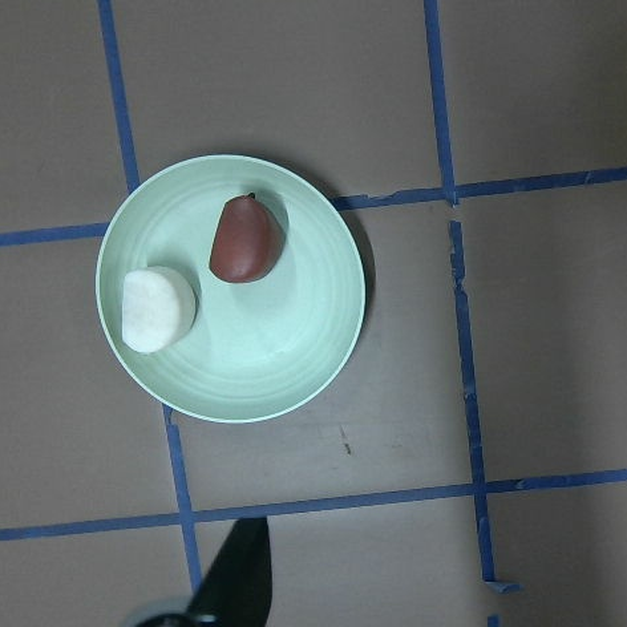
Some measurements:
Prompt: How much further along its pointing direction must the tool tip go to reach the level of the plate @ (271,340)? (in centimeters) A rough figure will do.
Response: 32 cm or so.

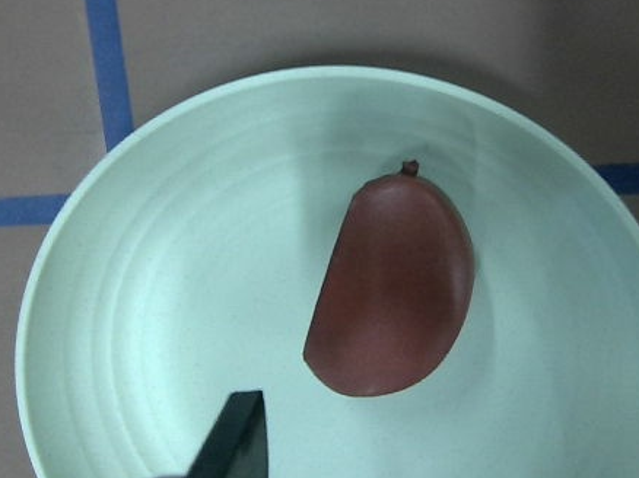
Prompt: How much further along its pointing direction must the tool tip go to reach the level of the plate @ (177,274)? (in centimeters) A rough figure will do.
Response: 6 cm or so.

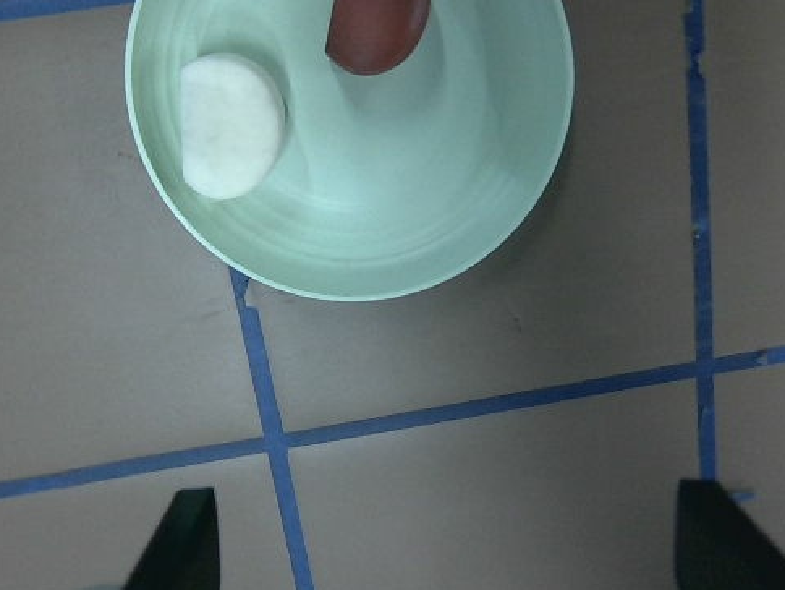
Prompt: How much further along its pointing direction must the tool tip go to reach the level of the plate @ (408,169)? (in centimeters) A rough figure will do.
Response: 22 cm or so.

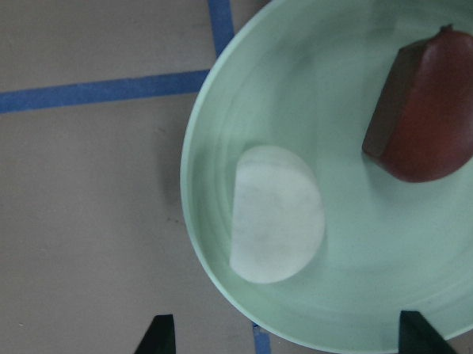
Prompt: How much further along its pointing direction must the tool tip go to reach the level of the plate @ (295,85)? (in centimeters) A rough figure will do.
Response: 3 cm or so.

